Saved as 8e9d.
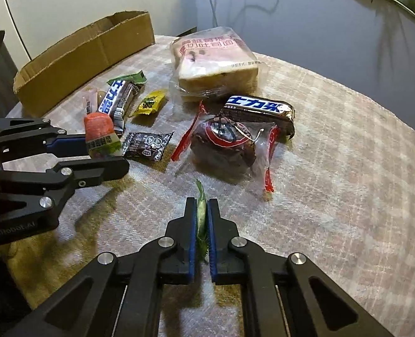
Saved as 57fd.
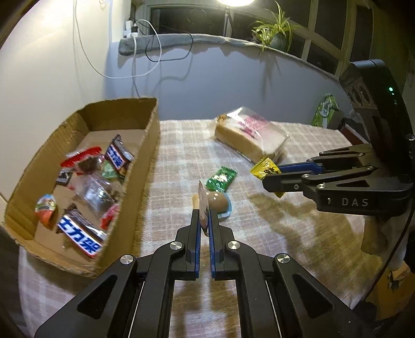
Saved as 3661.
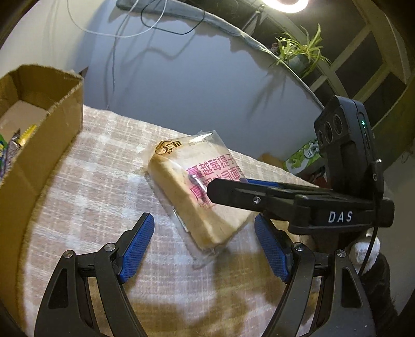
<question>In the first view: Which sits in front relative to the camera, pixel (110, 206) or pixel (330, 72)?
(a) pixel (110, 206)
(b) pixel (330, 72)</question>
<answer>a</answer>
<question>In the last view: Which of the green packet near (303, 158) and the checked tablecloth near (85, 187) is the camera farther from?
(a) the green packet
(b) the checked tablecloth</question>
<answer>a</answer>
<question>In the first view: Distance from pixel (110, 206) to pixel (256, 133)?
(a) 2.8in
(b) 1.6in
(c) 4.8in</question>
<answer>c</answer>
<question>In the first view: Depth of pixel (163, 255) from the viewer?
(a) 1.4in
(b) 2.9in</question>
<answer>b</answer>
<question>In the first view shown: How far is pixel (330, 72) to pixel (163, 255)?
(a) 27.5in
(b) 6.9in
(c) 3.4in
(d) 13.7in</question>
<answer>a</answer>
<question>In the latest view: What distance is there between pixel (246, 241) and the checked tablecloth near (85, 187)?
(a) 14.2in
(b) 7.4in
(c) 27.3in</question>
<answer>b</answer>
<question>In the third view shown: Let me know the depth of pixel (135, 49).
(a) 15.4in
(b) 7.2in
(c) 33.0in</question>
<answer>a</answer>
